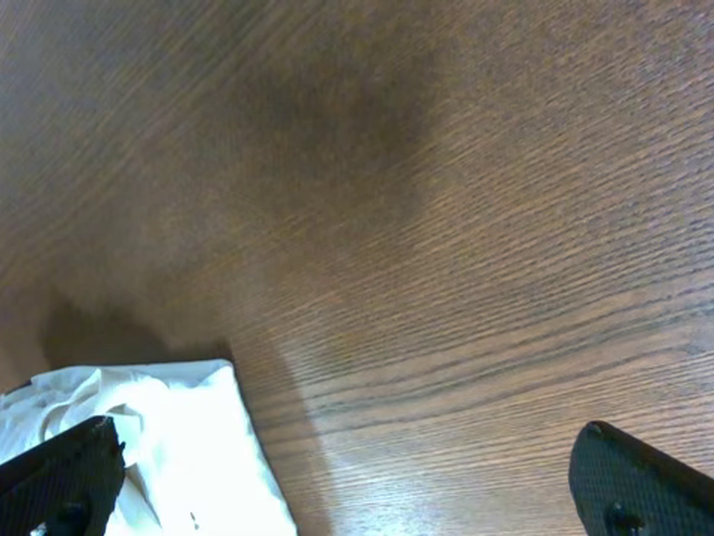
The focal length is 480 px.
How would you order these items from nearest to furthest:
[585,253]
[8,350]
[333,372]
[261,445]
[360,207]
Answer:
[585,253] → [360,207] → [333,372] → [261,445] → [8,350]

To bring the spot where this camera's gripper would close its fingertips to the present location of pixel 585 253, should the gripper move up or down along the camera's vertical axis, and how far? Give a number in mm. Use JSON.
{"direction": "up", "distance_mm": 39}

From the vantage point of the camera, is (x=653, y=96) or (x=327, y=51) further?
(x=327, y=51)

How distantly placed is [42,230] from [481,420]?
0.290 metres

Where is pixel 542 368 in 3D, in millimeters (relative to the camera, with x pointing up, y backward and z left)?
(-39, -189, -72)

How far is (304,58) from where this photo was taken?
0.195 meters

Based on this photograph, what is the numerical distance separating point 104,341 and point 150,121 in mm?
153

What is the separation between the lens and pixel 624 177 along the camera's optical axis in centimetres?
15.9

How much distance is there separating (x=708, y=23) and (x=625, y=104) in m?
0.028

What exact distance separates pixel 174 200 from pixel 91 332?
0.131 meters

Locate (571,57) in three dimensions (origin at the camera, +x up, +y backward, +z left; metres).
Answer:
(0.068, -0.155, -0.069)

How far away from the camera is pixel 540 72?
16.1cm

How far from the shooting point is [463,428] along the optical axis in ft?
0.695

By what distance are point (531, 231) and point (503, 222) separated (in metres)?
0.010

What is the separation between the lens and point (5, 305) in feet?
1.162

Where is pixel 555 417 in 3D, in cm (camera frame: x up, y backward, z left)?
(-5.9, -19.2, -7.9)

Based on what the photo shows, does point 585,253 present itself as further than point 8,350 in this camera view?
No

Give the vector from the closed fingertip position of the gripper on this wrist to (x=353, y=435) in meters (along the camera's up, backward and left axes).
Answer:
(-0.049, -0.146, 0.000)

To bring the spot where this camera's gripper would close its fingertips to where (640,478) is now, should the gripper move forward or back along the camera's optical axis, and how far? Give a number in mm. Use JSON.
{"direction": "back", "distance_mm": 20}

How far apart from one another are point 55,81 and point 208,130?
0.365 feet

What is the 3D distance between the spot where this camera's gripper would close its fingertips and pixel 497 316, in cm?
11.3

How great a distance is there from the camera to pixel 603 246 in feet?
0.549

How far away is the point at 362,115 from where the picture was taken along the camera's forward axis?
0.191 metres

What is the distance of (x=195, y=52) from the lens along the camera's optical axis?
21.6 cm

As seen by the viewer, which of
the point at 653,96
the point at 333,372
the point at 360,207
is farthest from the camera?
the point at 333,372

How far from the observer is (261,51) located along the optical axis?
202 millimetres

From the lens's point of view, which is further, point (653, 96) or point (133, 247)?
point (133, 247)
